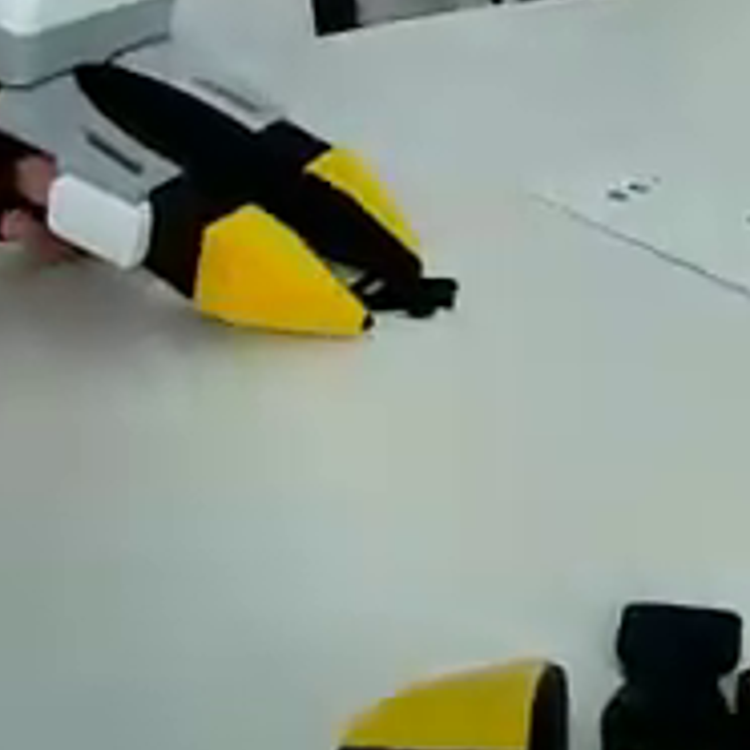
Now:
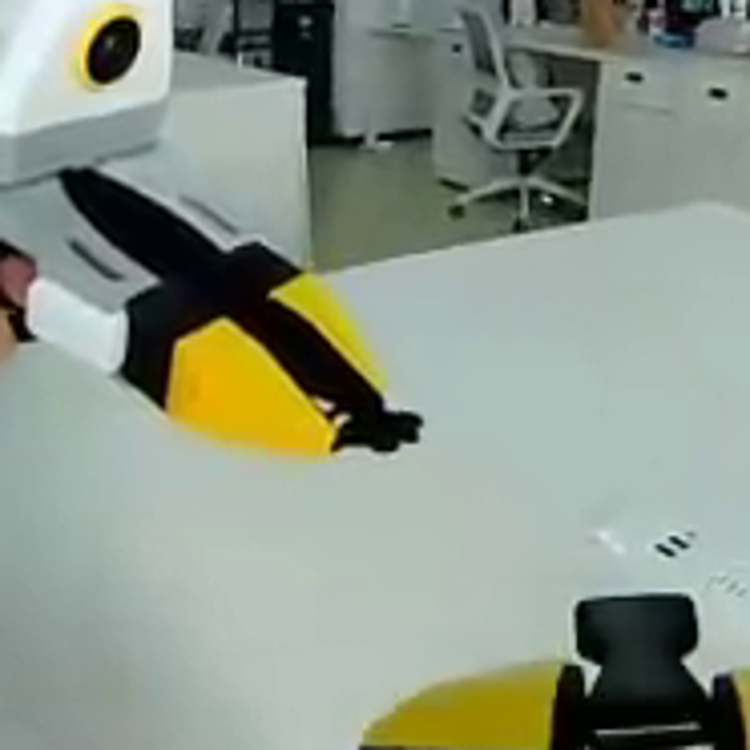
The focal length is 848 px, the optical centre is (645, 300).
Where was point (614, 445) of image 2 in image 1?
[572, 120]
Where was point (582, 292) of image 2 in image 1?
[563, 29]
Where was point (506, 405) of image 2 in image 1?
[447, 100]
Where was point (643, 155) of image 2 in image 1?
hidden
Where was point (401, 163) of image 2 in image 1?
hidden
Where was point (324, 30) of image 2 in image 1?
out of view
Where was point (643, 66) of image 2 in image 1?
out of view
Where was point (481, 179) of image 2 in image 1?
hidden
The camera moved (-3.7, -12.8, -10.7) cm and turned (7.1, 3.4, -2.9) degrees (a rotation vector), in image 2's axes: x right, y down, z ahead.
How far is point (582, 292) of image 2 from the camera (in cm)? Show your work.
In image 1: (563, 29)
Lens distortion: too large to triangulate
Depth ≈ 75.6 cm
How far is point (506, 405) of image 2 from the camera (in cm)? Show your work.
In image 1: (447, 100)
Lens distortion: too large to triangulate
Depth ≈ 55.0 cm
